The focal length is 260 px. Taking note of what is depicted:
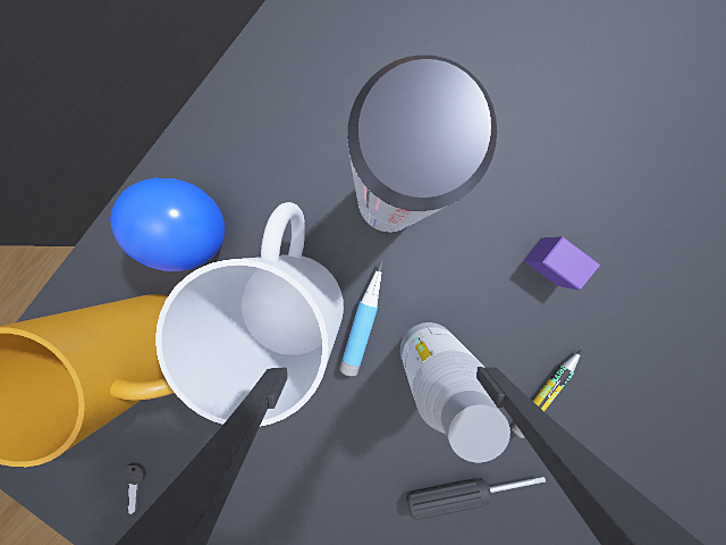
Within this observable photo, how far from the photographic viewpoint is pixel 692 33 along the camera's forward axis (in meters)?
0.208

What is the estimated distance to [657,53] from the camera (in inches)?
8.27

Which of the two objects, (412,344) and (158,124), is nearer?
(412,344)

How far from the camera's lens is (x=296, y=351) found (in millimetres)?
232

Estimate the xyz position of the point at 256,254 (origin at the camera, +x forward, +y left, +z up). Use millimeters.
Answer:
(228, 92, 15)

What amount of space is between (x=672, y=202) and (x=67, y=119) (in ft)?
2.478

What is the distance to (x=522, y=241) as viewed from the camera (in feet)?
0.738

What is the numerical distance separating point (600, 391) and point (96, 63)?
0.743m

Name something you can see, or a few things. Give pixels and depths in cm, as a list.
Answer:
- block (562, 262): 20.0 cm
- ball (167, 224): 16.5 cm
- can (419, 140): 9.0 cm
- mug (251, 326): 23.0 cm
- bottle (453, 393): 14.2 cm
- marker (362, 327): 21.7 cm

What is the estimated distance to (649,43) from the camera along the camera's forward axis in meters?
0.209

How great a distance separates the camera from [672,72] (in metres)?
0.211

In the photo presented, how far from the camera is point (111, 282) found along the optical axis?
232 mm

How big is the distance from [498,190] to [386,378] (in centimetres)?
19.0

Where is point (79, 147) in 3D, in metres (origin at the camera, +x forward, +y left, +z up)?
(0.443, 0.476, 0.211)

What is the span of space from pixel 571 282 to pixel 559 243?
0.103ft

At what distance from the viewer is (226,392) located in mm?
162

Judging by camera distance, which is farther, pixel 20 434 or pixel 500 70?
pixel 500 70

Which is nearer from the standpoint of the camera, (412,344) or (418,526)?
(412,344)
